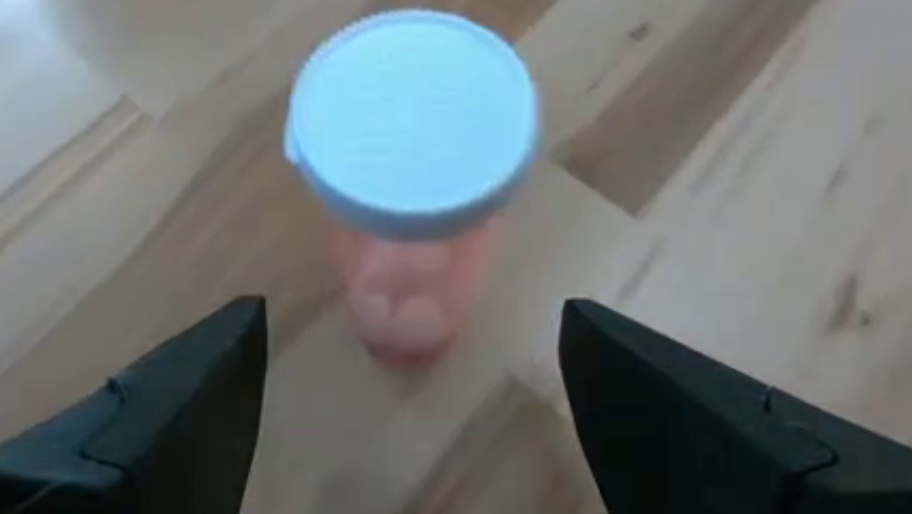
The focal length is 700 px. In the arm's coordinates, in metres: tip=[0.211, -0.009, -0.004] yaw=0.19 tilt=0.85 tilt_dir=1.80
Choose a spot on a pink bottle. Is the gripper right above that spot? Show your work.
Pink bottle: at (414, 118)
Going straight down, the gripper lands at: (428, 332)
Error right in the picture ≈ -0.002 m
Error up in the picture ≈ 0.009 m
Picture right, in the arm's axes = (cos(yaw), sin(yaw)) = (cos(0.19), sin(0.19)) = (0.982, 0.189)
Picture up, in the arm's axes = (-sin(yaw), cos(yaw)) = (-0.189, 0.982)
Move = error right * picture right + error up * picture up = -0.002 * (0.982, 0.189) + 0.009 * (-0.189, 0.982) = (-0.004, 0.008) m
Target = tip + move = (0.211, -0.009) + (-0.004, 0.008) = (0.207, -0.001) m
Length of the move = sqrt((-0.004)^2 + 0.008^2) = 0.009 m
Lined up (within 0.02 m)? 0.009 < 0.02, so yes
